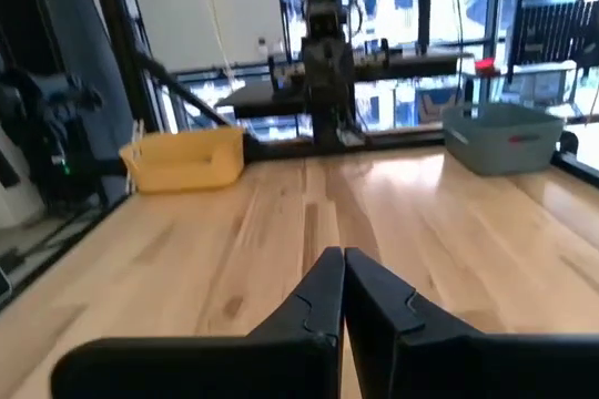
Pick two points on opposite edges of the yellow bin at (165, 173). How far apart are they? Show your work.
Physical size ≈ 19.4 cm
Opposite edges: (127, 166), (241, 155)
Apparent size = √((241 − 127)² + (166 − 155)²) = 115 px
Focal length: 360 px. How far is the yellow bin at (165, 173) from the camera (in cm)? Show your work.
Distance = focal length × physical size / apparent size = 360 × 19.4 / 115 = 60.7 cm
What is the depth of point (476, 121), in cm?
71.7
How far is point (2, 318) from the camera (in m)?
0.363
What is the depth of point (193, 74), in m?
3.219
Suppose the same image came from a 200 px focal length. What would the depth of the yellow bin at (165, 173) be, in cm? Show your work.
Distance = focal length × physical size / apparent size = 200 × 19.4 / 115 = 33.7 cm
